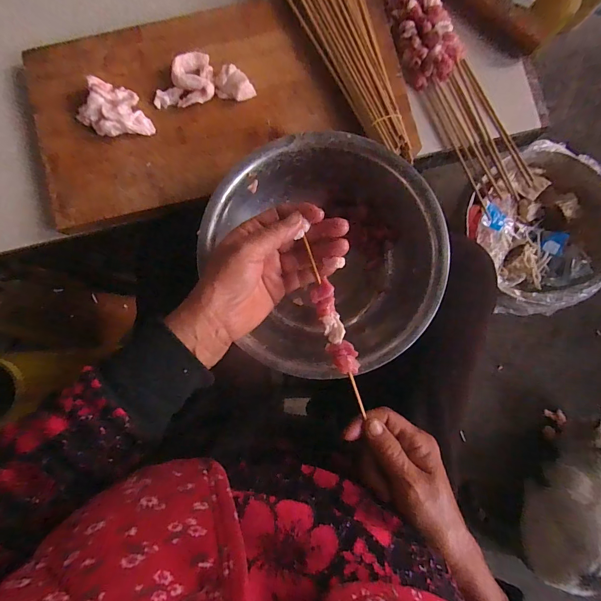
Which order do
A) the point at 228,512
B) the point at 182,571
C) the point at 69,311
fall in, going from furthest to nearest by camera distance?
the point at 69,311 → the point at 228,512 → the point at 182,571

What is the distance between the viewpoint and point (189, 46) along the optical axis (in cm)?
38.2

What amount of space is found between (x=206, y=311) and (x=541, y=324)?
809 mm

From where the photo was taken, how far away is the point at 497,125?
0.391 metres

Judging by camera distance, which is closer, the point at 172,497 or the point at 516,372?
the point at 172,497

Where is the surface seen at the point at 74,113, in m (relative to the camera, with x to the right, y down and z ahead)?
(-0.241, -0.199, 0.372)

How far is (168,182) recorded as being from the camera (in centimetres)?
37.3

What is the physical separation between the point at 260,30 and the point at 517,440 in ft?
2.954

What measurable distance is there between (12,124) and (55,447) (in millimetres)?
368

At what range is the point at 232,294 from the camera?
0.271 metres

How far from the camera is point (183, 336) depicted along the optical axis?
0.864 feet

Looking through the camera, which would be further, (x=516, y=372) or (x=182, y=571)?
(x=516, y=372)

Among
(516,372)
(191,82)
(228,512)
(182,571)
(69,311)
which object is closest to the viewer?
(182,571)

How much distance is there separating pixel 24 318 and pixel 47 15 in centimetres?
44.8

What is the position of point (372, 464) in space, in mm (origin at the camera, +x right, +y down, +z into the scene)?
(61, 140, 296)

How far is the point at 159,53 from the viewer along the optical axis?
0.381m

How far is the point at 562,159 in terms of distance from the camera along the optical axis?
59.8 cm

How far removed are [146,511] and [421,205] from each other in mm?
318

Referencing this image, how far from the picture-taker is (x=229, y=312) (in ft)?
0.898

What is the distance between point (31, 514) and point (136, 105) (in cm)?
37.3

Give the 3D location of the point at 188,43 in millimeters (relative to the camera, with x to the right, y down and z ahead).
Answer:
(-122, -281, 381)

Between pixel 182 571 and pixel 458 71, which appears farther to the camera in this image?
pixel 458 71

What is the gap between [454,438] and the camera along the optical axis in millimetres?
782
